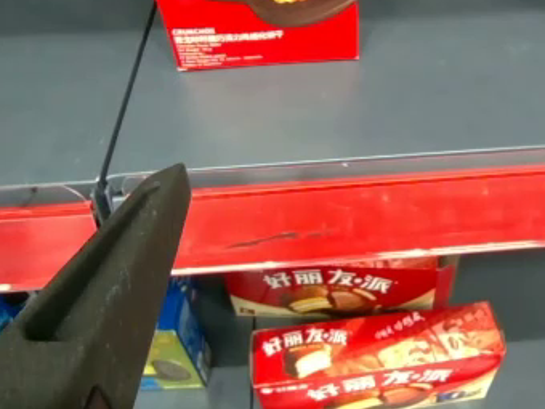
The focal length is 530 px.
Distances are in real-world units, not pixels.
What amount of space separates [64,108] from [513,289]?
54.3cm

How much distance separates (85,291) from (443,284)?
0.49 m

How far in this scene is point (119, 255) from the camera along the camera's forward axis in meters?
0.10

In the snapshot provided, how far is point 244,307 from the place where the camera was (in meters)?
0.62

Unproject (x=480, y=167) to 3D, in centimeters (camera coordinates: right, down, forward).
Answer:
(9.5, -1.7, 22.7)

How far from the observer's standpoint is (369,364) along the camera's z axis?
19.03 inches

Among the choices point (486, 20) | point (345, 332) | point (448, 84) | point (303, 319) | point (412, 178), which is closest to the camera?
point (412, 178)

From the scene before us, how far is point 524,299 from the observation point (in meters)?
0.60

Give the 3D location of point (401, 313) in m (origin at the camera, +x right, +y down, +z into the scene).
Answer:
(0.141, 0.118, 0.557)

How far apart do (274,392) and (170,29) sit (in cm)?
34.5

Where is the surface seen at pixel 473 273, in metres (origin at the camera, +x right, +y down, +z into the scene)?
(0.253, 0.087, 0.628)

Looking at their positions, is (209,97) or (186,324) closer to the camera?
(209,97)

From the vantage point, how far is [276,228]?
230 mm

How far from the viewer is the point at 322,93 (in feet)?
0.87

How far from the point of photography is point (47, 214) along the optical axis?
0.24 metres

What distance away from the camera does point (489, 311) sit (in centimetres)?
48.8

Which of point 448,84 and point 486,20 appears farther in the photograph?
point 486,20

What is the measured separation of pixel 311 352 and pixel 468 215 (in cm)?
31.4

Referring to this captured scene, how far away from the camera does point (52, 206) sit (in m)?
0.24

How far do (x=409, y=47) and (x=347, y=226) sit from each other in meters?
0.12

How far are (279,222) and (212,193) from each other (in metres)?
0.03

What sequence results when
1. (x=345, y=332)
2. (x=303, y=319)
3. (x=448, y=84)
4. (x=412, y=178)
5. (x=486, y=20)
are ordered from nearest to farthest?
(x=412, y=178)
(x=448, y=84)
(x=486, y=20)
(x=345, y=332)
(x=303, y=319)

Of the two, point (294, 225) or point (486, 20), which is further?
point (486, 20)
